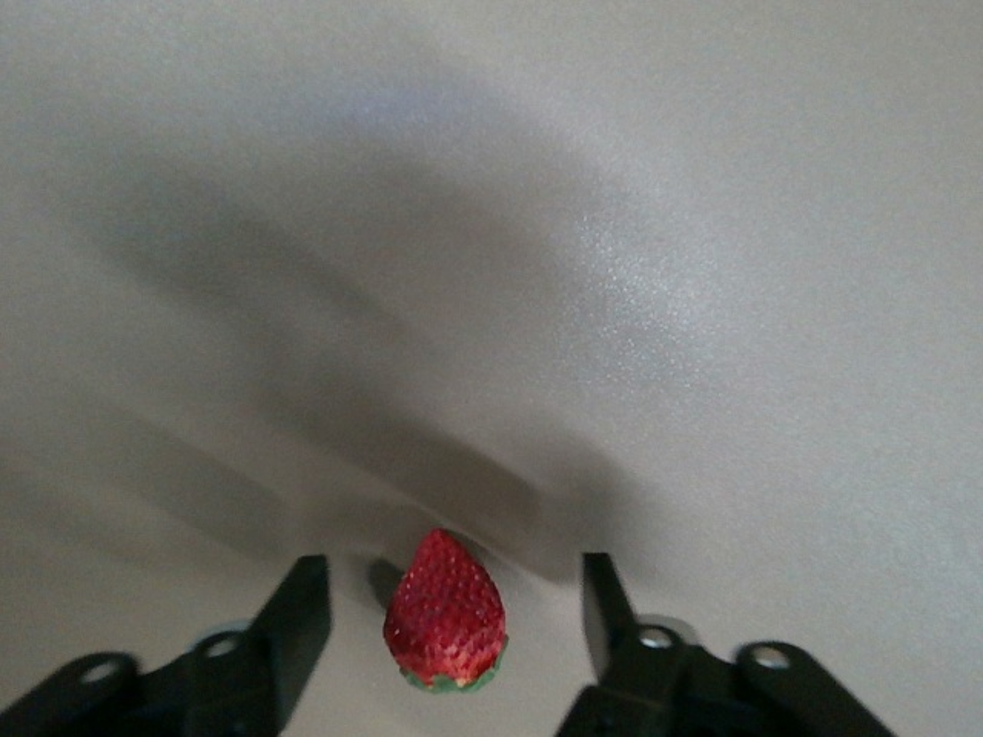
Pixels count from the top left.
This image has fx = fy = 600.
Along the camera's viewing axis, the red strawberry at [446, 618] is 5.3 inches out.
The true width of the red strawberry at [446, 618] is 1.1 inches.
